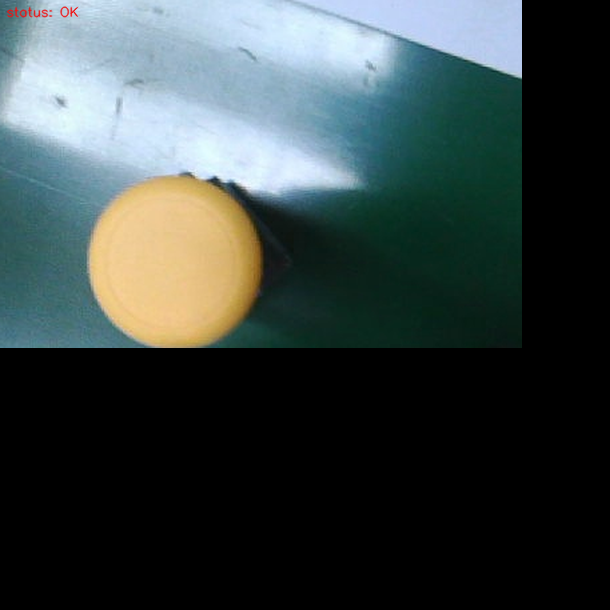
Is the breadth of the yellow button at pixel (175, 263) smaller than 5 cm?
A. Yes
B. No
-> A
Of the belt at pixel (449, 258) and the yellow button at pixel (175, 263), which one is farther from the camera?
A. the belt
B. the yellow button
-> A
